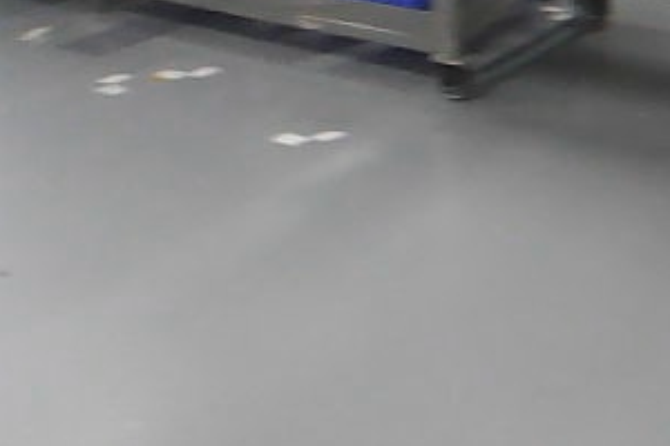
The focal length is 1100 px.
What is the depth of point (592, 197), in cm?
219.2
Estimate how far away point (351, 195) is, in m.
2.212
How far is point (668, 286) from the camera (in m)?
1.883
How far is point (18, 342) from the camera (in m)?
1.761
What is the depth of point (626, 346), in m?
1.696
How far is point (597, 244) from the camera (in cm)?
203.2
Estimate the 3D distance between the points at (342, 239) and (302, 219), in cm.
10.9
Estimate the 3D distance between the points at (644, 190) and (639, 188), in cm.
1.0
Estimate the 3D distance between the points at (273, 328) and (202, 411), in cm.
23.8
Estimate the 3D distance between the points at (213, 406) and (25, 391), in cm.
32.8
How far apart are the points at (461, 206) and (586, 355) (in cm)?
56.2
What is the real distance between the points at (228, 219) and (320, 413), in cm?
70.4
